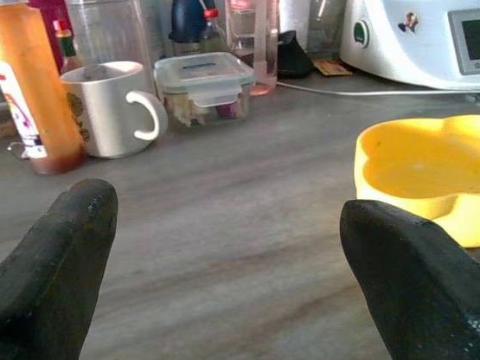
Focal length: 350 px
- To push the mug aside, should the gripper travel along the right or left part of the frame?
- left
- Which image direction, left or right, takes a centred tool toward the mug?
- left
